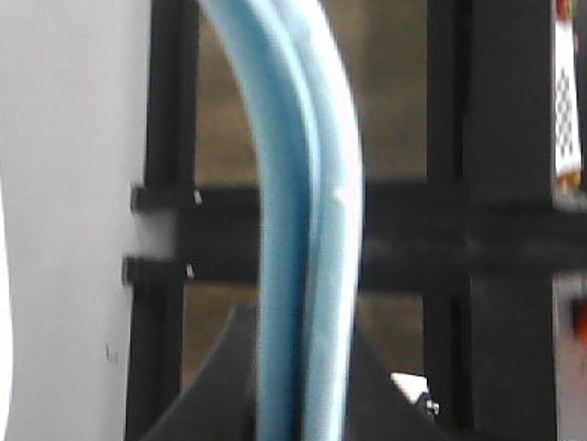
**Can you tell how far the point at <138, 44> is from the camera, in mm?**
1339 millimetres.

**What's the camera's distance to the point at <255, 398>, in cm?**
8.5 centimetres.

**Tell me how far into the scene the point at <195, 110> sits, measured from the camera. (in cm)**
137.2 centimetres.

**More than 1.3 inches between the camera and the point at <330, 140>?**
Yes.

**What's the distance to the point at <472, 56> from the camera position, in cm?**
105.8 centimetres.

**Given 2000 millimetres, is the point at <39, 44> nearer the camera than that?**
Yes.

